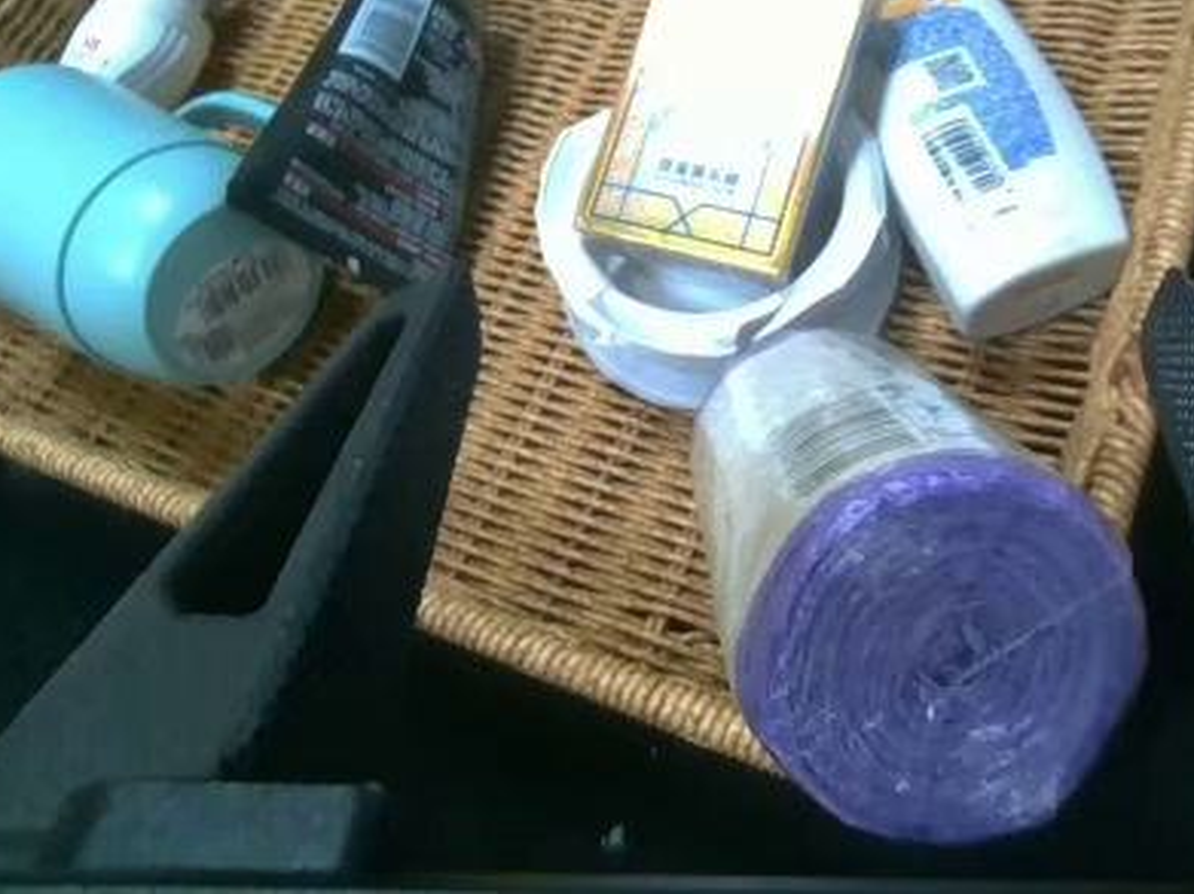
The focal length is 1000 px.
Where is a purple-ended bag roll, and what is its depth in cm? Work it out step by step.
Pixel: (929, 608)
Endpoints: (769, 752), (1007, 442)
Size in the image = √((1007 − 769)² + (752 − 442)²) = 391 px
Real size ≈ 5.7 cm
Depth = focal length × real size ÷ size in the image = 1000 × 5.7 ÷ 391 = 14.6 cm
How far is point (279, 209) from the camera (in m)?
0.265
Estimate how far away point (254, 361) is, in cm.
30.1
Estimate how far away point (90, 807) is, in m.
0.061
